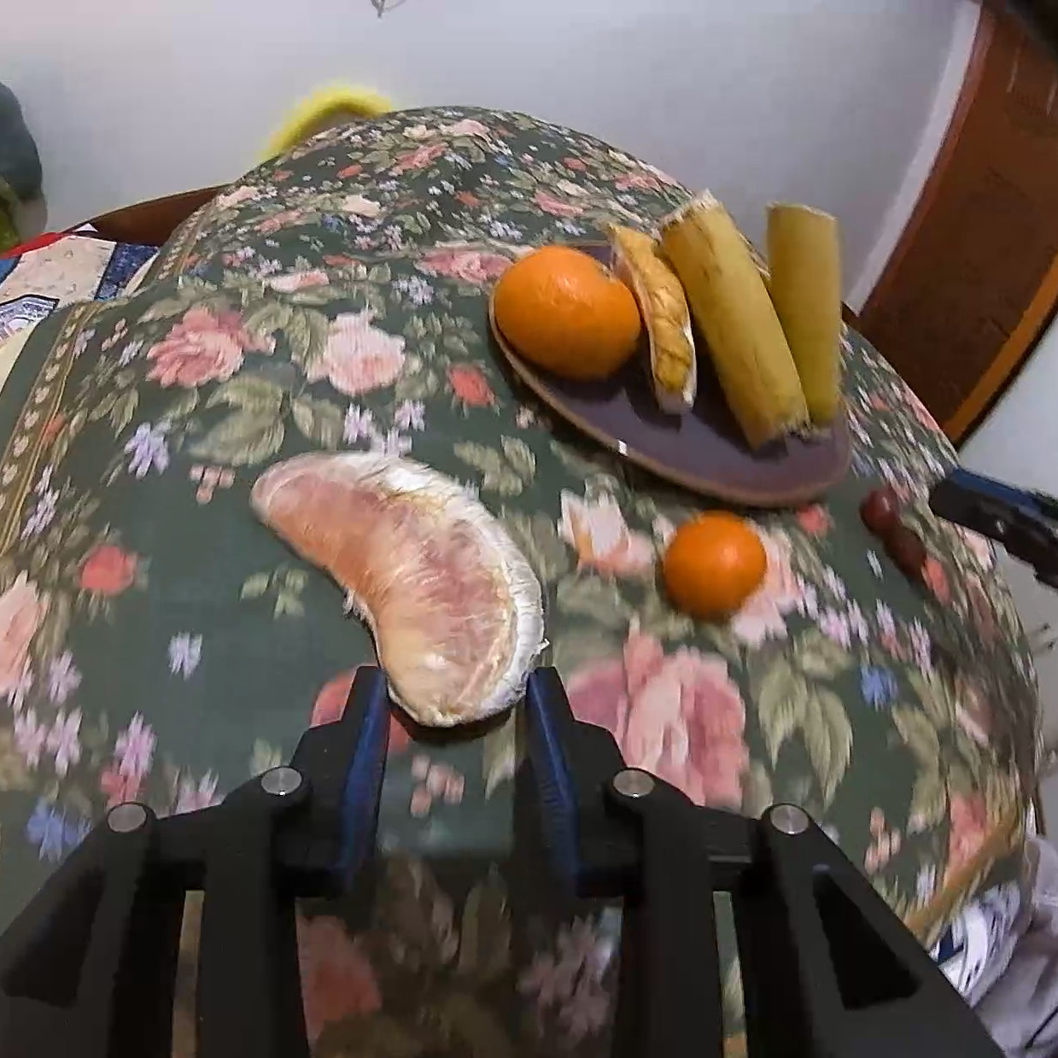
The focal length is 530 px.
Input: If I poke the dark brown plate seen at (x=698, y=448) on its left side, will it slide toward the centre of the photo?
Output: no
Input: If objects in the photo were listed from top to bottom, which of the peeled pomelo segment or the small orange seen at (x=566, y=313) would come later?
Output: the peeled pomelo segment
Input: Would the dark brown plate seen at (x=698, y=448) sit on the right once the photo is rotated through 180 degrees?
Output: no
